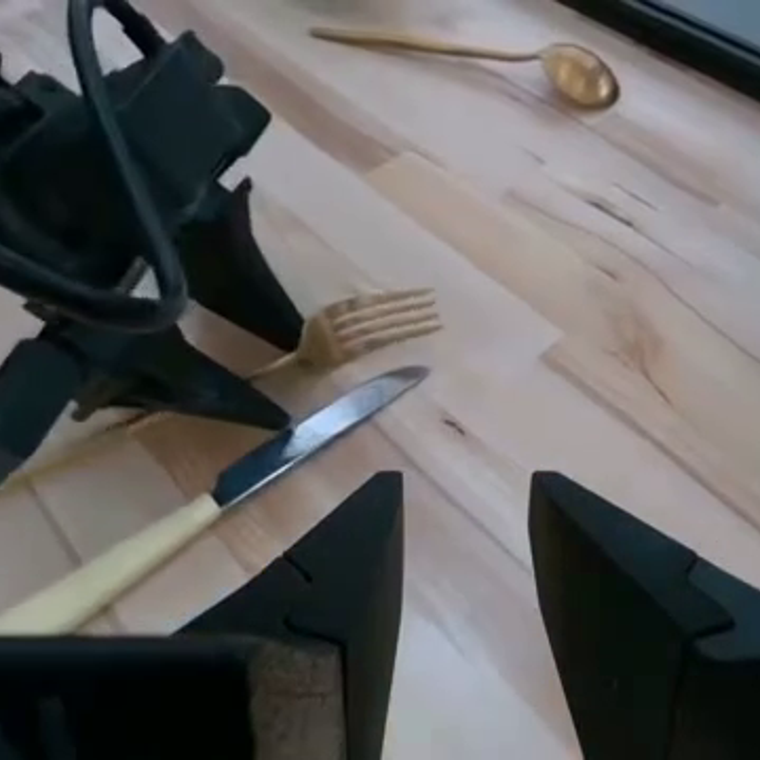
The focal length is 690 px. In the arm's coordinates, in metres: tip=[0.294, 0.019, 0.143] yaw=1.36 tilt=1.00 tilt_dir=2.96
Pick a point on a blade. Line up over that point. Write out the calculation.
Blade: at (334, 421)
Going straight down, the gripper lands at: (460, 701)
Offset right in the picture ≈ -0.048 m
Offset up in the picture ≈ 0.110 m
Picture right, in the arm's axes = (cos(yaw), sin(yaw)) = (cos(1.36), sin(1.36)) = (0.209, 0.978)
Picture up, in the arm's axes = (-sin(yaw), cos(yaw)) = (-0.978, 0.209)
Move = offset right × picture right + offset up × picture up = -0.048 × (0.209, 0.978) + 0.110 × (-0.978, 0.209) = (-0.118, -0.024) m
Goal = tip + move = (0.294, 0.019) + (-0.118, -0.024) = (0.176, -0.005) m
Length of the move = √((-0.118)² + (-0.024)²) = 0.120 m
Lined up before moving (within 0.02 m)? 0.120 ≥ 0.02, so no
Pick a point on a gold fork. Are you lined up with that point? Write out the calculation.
Gold fork: at (376, 319)
Going straight down, the gripper lands at: (460, 701)
Offset right in the picture ≈ -0.032 m
Offset up in the picture ≈ 0.163 m
Picture right, in the arm's axes = (cos(yaw), sin(yaw)) = (cos(1.36), sin(1.36)) = (0.209, 0.978)
Picture up, in the arm's axes = (-sin(yaw), cos(yaw)) = (-0.978, 0.209)
Move = offset right × picture right + offset up × picture up = -0.032 × (0.209, 0.978) + 0.163 × (-0.978, 0.209) = (-0.166, 0.003) m
Goal = tip + move = (0.294, 0.019) + (-0.166, 0.003) = (0.128, 0.022) m
Length of the move = √((-0.166)² + 0.003²) = 0.166 m
Lined up (within 0.02 m)? 0.166 ≥ 0.02, so no
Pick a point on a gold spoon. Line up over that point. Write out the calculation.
Gold spoon: at (581, 77)
Going straight down, the gripper lands at: (460, 701)
Offset right in the picture ≈ 0.089 m
Offset up in the picture ≈ 0.350 m
Picture right, in the arm's axes = (cos(yaw), sin(yaw)) = (cos(1.36), sin(1.36)) = (0.209, 0.978)
Picture up, in the arm's axes = (-sin(yaw), cos(yaw)) = (-0.978, 0.209)
Move = offset right × picture right + offset up × picture up = 0.089 × (0.209, 0.978) + 0.350 × (-0.978, 0.209) = (-0.324, 0.160) m
Goal = tip + move = (0.294, 0.019) + (-0.324, 0.160) = (-0.030, 0.179) m
Length of the move = √((-0.324)² + 0.160²) = 0.361 m
Lined up before moving (within 0.02 m)? 0.361 ≥ 0.02, so no
